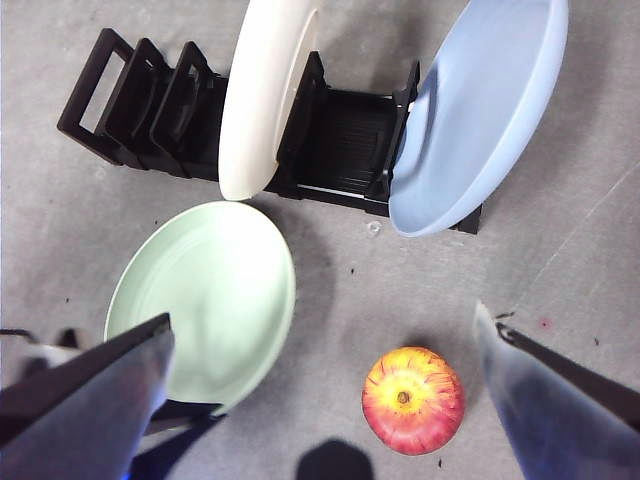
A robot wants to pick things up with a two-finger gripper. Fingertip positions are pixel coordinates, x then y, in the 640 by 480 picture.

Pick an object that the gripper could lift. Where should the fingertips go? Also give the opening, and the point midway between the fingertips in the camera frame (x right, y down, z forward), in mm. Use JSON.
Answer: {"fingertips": [[381, 342], [450, 459]], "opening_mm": 90, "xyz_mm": [62, 116, 327]}

